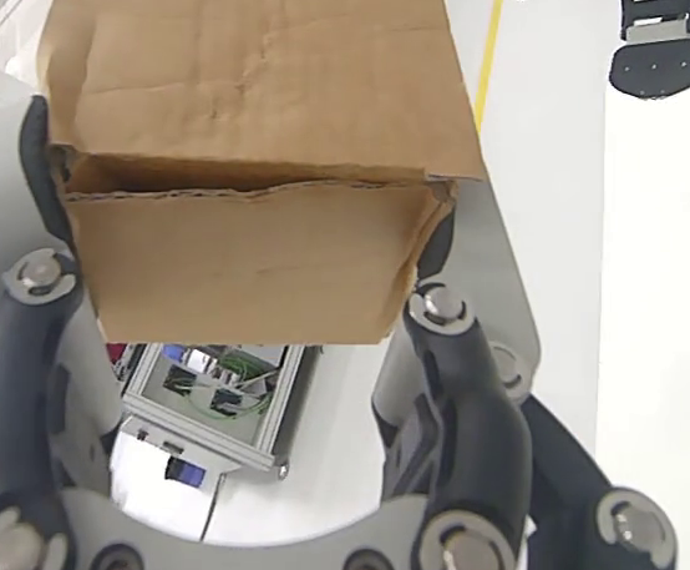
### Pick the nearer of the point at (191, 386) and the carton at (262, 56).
The carton at (262, 56)

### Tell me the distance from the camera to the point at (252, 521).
338.4 cm

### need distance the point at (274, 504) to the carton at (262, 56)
331.7 cm

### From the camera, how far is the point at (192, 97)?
9.6 cm

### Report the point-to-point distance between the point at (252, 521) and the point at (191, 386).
77.9 cm

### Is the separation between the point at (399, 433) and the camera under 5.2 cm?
No

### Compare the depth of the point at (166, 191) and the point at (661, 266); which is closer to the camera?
The point at (166, 191)

